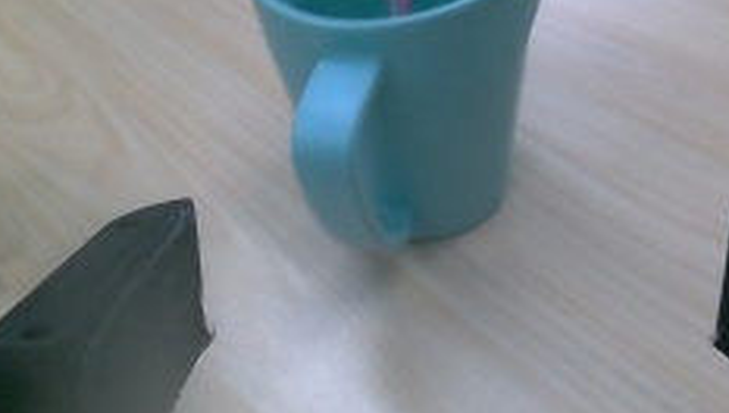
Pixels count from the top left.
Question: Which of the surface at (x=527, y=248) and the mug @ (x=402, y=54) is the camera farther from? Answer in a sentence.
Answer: The surface at (x=527, y=248) sits farther back.

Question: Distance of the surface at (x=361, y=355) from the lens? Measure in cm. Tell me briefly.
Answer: 22.0 centimeters, roughly.

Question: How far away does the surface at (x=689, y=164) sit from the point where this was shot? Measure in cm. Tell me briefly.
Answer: Close to 24.8 centimeters.

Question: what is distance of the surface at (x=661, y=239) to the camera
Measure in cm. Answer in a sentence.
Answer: It's 22.9 centimeters away.

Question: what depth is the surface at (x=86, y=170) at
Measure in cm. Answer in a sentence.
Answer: It's roughly 29.9 centimeters from the lens.

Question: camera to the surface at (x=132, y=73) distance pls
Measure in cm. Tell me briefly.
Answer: Approximately 34.1 centimeters.

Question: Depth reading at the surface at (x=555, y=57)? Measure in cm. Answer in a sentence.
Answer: The surface at (x=555, y=57) sits about 29.8 centimeters away.

